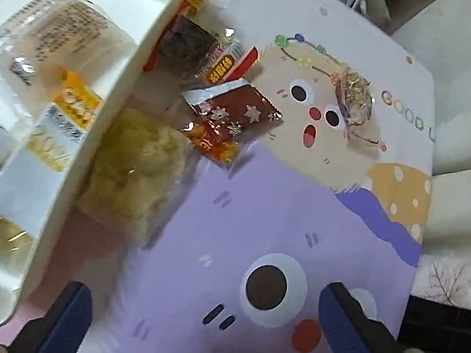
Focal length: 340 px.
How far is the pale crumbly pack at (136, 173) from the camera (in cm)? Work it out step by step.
True size ≈ 8.6 cm
Opposite edges: (110, 226), (162, 123)
Size in pixels = √((162 - 110)² + (226 - 123)²) = 115 px
Distance = focal length × true size / size in pixels = 340 × 8.6 / 115 = 25.4 cm
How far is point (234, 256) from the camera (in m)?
0.277
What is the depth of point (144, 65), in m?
0.257
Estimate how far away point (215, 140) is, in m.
0.264
